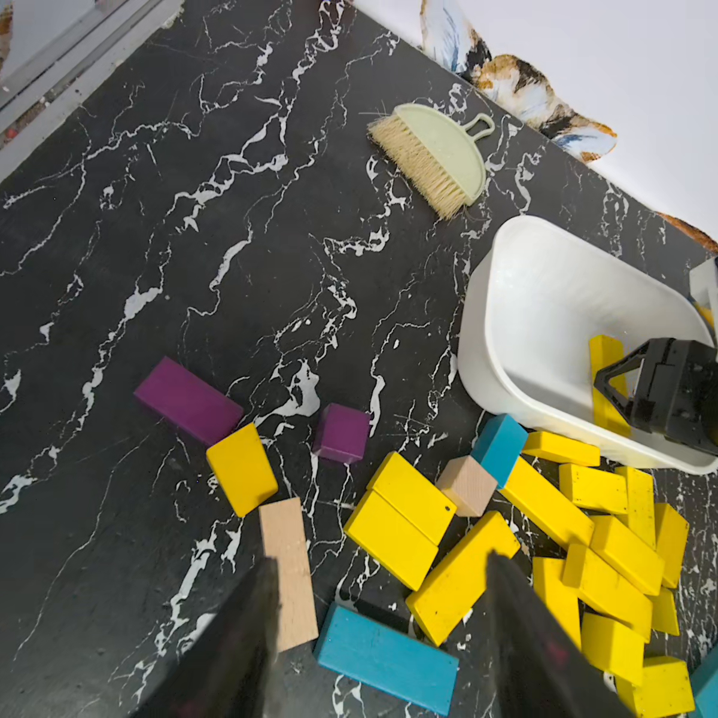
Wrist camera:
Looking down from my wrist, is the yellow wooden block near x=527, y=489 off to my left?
No.
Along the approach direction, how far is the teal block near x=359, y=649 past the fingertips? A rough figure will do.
Roughly 3 in.
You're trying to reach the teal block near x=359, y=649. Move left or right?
Left.
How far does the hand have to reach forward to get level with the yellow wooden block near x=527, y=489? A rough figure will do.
Roughly 7 in.
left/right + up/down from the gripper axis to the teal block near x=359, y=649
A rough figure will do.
Left by 1 in, down by 7 in.
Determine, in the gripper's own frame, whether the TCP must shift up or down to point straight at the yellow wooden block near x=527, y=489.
Down.
